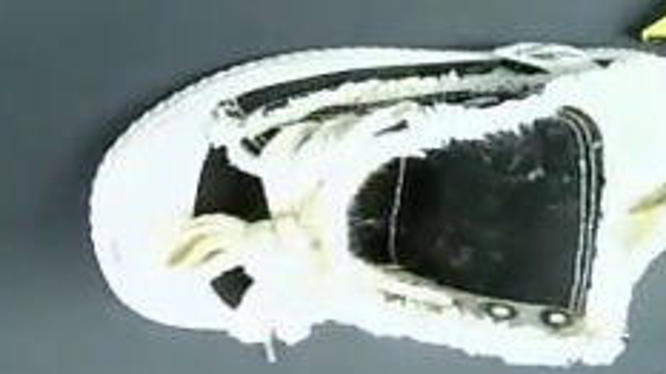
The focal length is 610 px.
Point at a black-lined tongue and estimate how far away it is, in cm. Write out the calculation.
Position in the image: (490, 218)
Edges: (369, 179), (598, 215)
Apparent span = sqrt((598 - 369)**2 + (215 - 179)**2) = 232 px
Physical span ~ 6.7 cm
Depth = focal length * physical span / apparent span = 610 * 6.7 / 232 = 17.6 cm
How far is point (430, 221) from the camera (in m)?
0.17
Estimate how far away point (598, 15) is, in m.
0.24
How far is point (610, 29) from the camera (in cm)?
24.6
